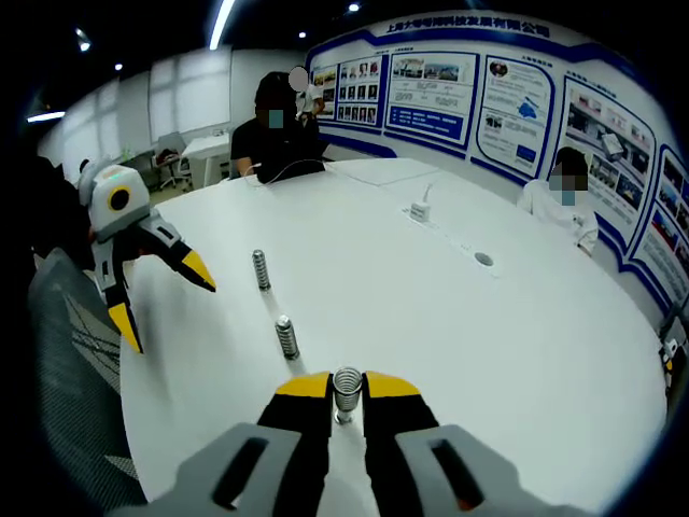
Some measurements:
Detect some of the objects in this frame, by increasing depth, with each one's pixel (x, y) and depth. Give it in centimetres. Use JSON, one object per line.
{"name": "white power adapter", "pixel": [419, 211], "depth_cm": 45.1}
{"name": "white desk", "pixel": [207, 149], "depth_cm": 147.5}
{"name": "gray mesh chair", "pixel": [179, 167], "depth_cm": 249.7}

